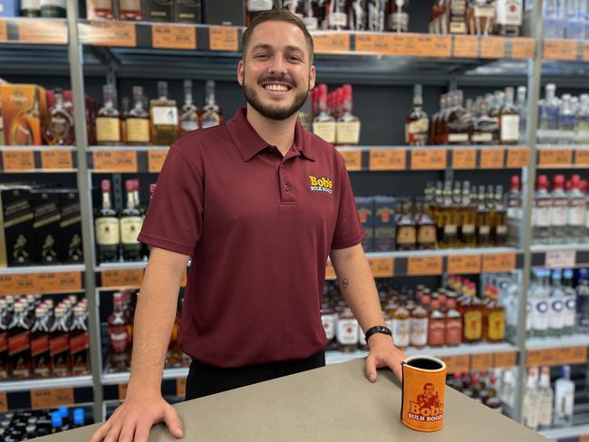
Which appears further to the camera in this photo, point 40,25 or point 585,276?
point 585,276

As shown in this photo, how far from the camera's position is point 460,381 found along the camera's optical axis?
287cm

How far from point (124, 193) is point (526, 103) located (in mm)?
2261

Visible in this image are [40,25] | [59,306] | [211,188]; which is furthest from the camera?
[59,306]

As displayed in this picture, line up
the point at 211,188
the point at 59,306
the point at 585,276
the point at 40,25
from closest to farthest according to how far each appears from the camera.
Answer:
the point at 211,188, the point at 40,25, the point at 59,306, the point at 585,276

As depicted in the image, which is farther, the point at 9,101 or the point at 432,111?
the point at 432,111

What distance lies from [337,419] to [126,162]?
1547mm

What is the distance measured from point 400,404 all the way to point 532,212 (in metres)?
1.93

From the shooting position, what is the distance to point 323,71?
2705 mm

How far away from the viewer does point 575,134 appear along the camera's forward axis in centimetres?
264

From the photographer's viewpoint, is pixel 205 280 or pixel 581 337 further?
pixel 581 337

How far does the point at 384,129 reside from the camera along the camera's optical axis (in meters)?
2.96

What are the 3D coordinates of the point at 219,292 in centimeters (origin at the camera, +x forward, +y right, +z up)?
(132, -21, -20)

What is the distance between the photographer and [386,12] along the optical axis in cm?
247

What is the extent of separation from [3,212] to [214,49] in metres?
1.22

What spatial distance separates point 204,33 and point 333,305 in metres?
1.53

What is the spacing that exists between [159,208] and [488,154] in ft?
5.91

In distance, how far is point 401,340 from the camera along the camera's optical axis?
2.49m

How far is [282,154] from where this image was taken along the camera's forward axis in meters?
1.37

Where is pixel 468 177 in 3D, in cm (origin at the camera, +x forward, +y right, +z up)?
(304, 113, 28)

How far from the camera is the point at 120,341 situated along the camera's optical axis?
226 centimetres

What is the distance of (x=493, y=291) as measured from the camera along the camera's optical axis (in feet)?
8.87

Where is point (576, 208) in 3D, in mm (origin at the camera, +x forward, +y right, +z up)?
(2621, 1579, 68)
